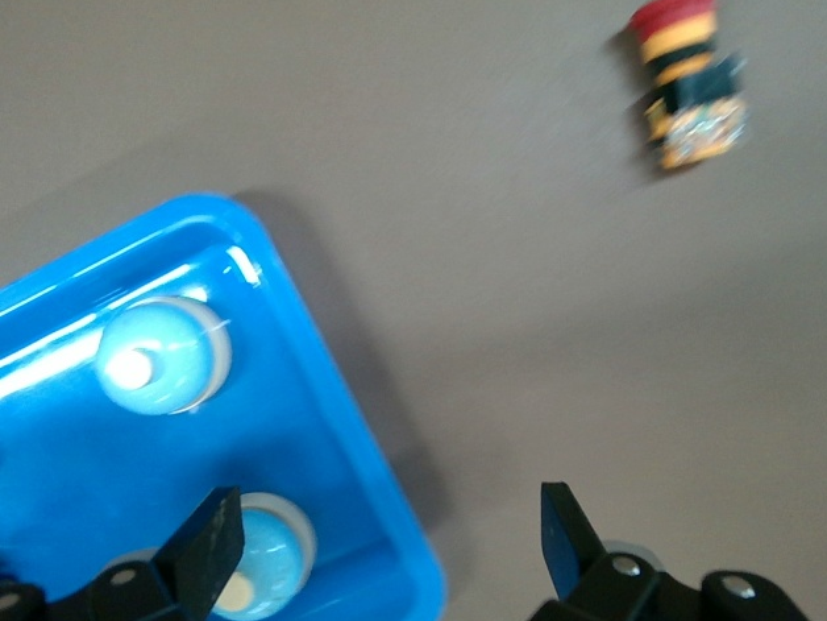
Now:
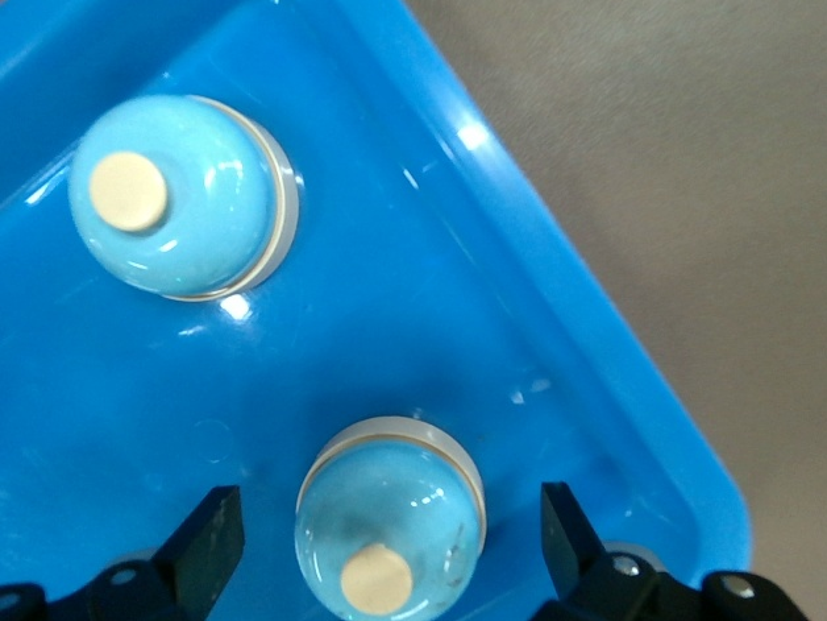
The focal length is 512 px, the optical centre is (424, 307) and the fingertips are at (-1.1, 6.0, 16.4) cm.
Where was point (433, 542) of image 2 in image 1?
[270, 574]
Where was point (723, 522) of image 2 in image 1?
[432, 597]
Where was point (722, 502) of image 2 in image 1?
[434, 586]
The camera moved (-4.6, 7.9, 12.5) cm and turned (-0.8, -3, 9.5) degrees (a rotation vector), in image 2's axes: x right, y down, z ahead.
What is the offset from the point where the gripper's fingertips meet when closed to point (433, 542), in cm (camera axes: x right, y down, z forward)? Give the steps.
Same point in image 1: (270, 574)
Lens distortion: small
With the camera's turn undone = (270, 574) rotated by (0.8, 3, -9.5) degrees = (344, 581)
Shift in x = 344 - 433 = -89 px
Pixels from centre = 344 - 424 = -80 px
Depth = (focal length * move right - pixels from centre * move ahead) / shift = (512 * (-4.6) - (-80) * 12.5) / (-89) = (-2355.2 - (-1000)) / (-89) = -1355.2 / (-89) = 15.2 cm
Right of the camera = (x - centre x) * depth / focal length = (433 - 424) * 15.2 / 512 = 0.3 cm
Down from the camera = (y - centre y) * depth / focal length = (542 - 307) * 15.2 / 512 = 7.0 cm
Offset = (right, down, depth) - fingertips = (0.3, 7.0, 15.2) - (-1.1, 6.0, 16.4) = (1.4, 1.0, -1.2) cm
Would closing now pinch that exact spot? yes
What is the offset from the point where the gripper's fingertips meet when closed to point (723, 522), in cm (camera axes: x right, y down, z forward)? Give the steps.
Same point in image 1: (432, 597)
Lens distortion: small
With the camera's turn undone = (432, 597) rotated by (0.8, 3, -9.5) degrees = (506, 581)
Shift in x = 506 - 723 = -217 px
Pixels from centre = 506 - 424 = 82 px
Depth = (focal length * move right - pixels from centre * move ahead) / shift = (512 * (-4.6) - 82 * 12.5) / (-217) = (-2355.2 - 1025) / (-217) = -3380.2 / (-217) = 15.6 cm
Right of the camera = (x - centre x) * depth / focal length = (723 - 424) * 15.6 / 512 = 9.1 cm
Down from the camera = (y - centre y) * depth / focal length = (522 - 307) * 15.6 / 512 = 6.6 cm
Offset = (right, down, depth) - fingertips = (9.1, 6.6, 15.6) - (-1.1, 6.0, 16.4) = (10.2, 0.6, -0.8) cm
Would closing now pinch that exact spot? no
